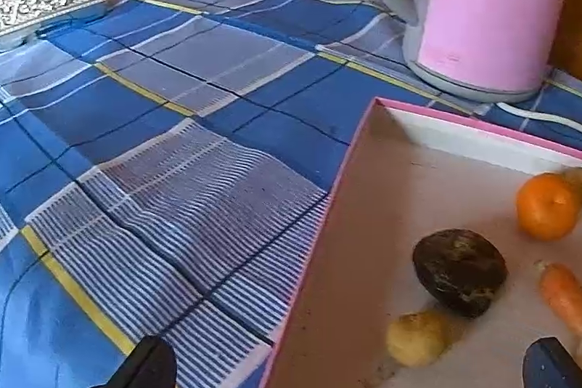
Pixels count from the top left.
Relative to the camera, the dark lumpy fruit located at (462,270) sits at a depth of 20.6 centimeters.
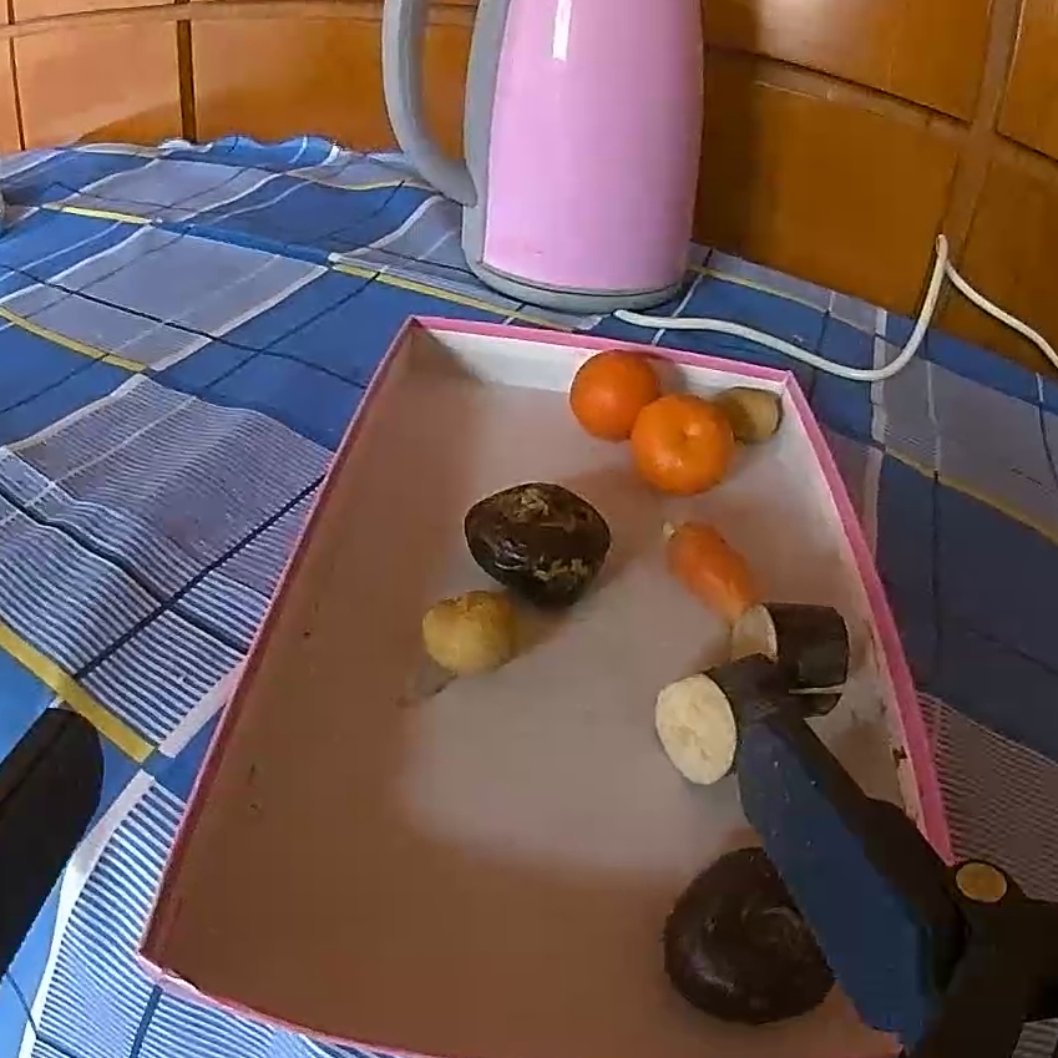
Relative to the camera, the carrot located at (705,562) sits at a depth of 24.8 centimeters.
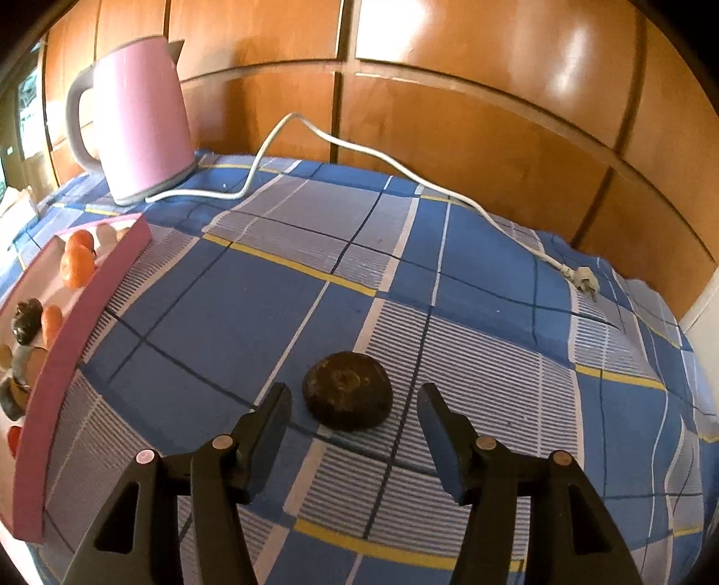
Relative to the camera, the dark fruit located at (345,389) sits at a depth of 12.8 centimeters.
